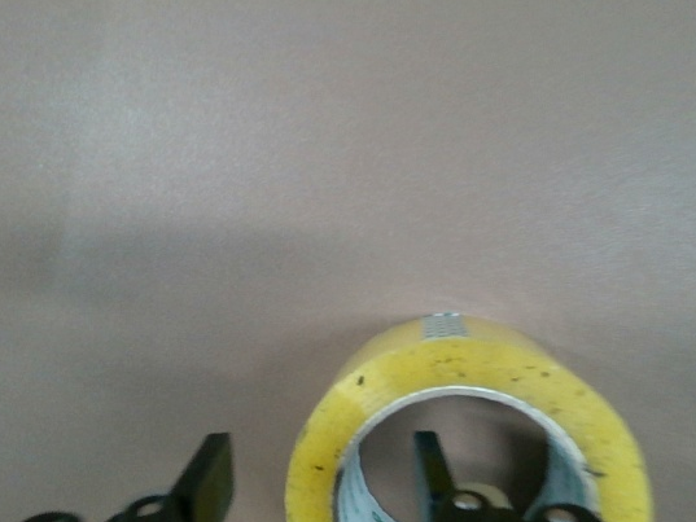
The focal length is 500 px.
proximity winner point x=92, y=216 vs point x=545, y=384	point x=545, y=384
proximity winner point x=442, y=468 vs point x=9, y=22	point x=442, y=468
point x=534, y=183 depth (mm)	184
Euclidean distance point x=543, y=60 to point x=662, y=261 (mm)	85
depth of point x=662, y=261 (mm)	177
